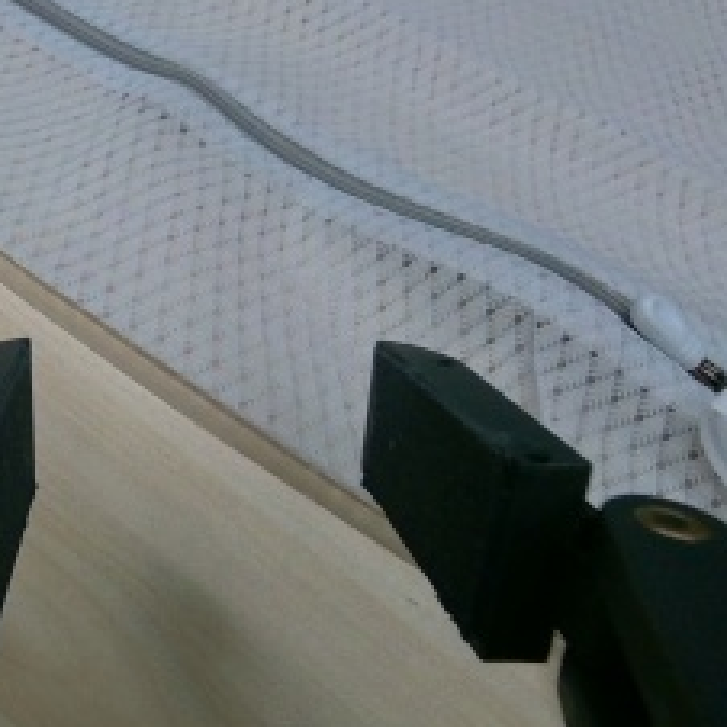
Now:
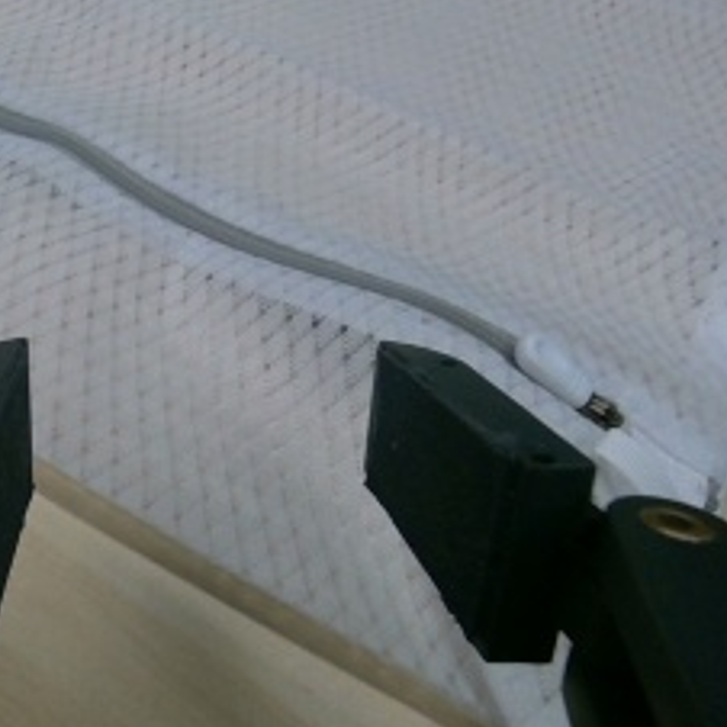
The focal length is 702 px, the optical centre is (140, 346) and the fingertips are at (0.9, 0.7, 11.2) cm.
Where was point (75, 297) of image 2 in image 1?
[205, 226]
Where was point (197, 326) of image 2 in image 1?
[317, 264]
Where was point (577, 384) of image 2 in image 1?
[690, 347]
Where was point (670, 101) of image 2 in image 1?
out of view
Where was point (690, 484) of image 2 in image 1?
out of view
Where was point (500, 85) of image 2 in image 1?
[616, 62]
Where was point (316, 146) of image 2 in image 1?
[432, 107]
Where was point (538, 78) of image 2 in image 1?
[656, 58]
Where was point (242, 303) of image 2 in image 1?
[361, 247]
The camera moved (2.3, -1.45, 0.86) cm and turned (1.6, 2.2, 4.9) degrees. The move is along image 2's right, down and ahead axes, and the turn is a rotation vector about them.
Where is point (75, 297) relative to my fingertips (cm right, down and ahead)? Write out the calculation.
Match in image 1: (205, 226)
Lens distortion: small
With the camera's turn undone = (205, 226) rotated by (-1.6, -2.2, -4.9) degrees = (168, 242)
Shift in x = 168 - 75 = 93 px
Pixels from centre = 168 - 140 = 28 px
Depth = (focal length * move right - pixels from centre * move ahead) / shift = (702 * 2.3 - 28 * 0.86) / 93 = (1614.6 - 24.08) / 93 = 1590.52 / 93 = 17.1 cm
Right of the camera = (x - centre x) * depth / focal length = (75 - 140) * 17.1 / 702 = -1.6 cm
Down from the camera = (y - centre y) * depth / focal length = (297 - 346) * 17.1 / 702 = -1.2 cm
From the fingertips = (right, down, depth) - fingertips = (-1.6, -1.2, 17.1) - (0.9, 0.7, 11.2) = (-2.5, -1.9, 5.9) cm
Is that point where the fingertips would close? no
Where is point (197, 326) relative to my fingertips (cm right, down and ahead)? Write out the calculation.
Match in image 1: (317, 264)
Lens distortion: small
With the camera's turn undone = (317, 264) rotated by (-1.6, -2.2, -4.9) degrees = (281, 271)
Shift in x = 281 - 197 = 84 px
Pixels from centre = 281 - 140 = 141 px
Depth = (focal length * move right - pixels from centre * move ahead) / shift = (702 * 2.3 - 141 * 0.86) / 84 = (1614.6 - 121.26) / 84 = 1493.34 / 84 = 17.8 cm
Right of the camera = (x - centre x) * depth / focal length = (197 - 140) * 17.8 / 702 = 1.4 cm
Down from the camera = (y - centre y) * depth / focal length = (326 - 346) * 17.8 / 702 = -0.5 cm
From the fingertips = (right, down, depth) - fingertips = (1.4, -0.5, 17.8) - (0.9, 0.7, 11.2) = (0.5, -1.2, 6.6) cm
Is that point where the fingertips would close? no
